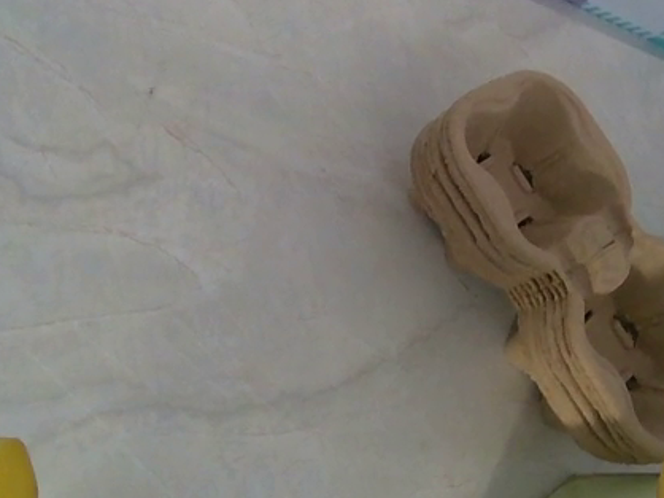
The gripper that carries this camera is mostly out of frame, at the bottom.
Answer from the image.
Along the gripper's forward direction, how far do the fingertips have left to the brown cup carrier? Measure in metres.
Estimated 0.227 m.
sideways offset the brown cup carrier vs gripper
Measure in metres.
Close to 0.166 m right.
